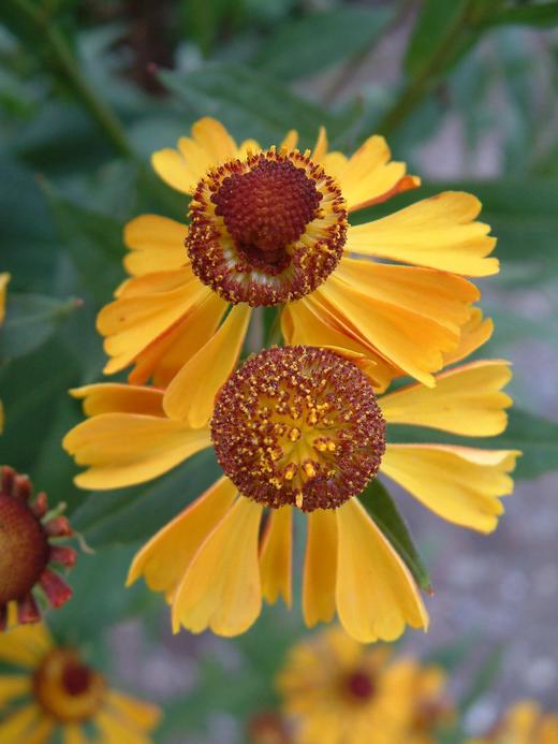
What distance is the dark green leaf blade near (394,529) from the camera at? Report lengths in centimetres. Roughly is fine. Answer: 15 centimetres
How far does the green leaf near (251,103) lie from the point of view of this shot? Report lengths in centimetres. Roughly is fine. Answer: 19 centimetres
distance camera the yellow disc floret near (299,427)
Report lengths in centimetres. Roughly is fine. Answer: 15 centimetres
